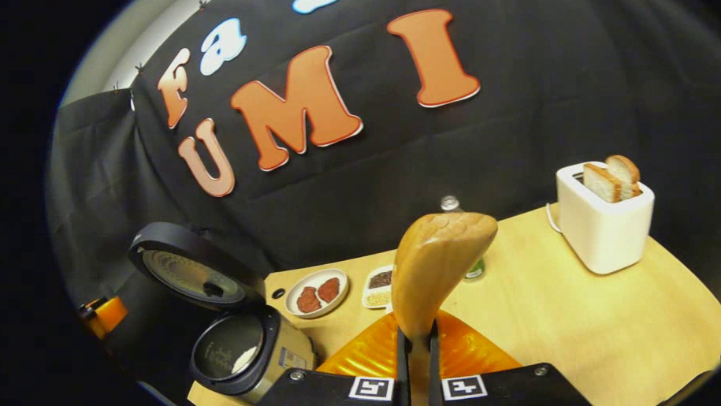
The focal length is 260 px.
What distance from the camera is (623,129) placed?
1.216ft

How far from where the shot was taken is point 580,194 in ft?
0.94

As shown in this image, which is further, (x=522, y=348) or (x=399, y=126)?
(x=399, y=126)

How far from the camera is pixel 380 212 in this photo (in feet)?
2.34

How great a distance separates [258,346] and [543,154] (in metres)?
0.75

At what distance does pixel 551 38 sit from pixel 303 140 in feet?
2.42

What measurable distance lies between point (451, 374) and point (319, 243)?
2.564 feet

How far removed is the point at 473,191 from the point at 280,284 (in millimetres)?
715

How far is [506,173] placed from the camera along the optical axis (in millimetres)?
560

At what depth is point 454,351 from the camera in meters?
0.09

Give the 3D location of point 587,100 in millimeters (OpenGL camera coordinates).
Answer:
(564, 307, -391)

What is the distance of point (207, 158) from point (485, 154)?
84.6 cm

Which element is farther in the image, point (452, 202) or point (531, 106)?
point (531, 106)

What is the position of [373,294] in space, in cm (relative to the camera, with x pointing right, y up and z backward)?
(2.1, -23.5, -53.8)

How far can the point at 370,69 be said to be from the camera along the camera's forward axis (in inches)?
21.04

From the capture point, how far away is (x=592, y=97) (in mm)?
379

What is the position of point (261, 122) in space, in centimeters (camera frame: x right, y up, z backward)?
(-30.3, 25.9, -66.6)

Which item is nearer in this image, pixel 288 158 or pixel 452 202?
pixel 452 202

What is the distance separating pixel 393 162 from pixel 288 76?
1.310 feet

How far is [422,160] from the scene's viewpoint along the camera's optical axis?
61.0cm

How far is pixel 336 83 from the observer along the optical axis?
57.0 centimetres
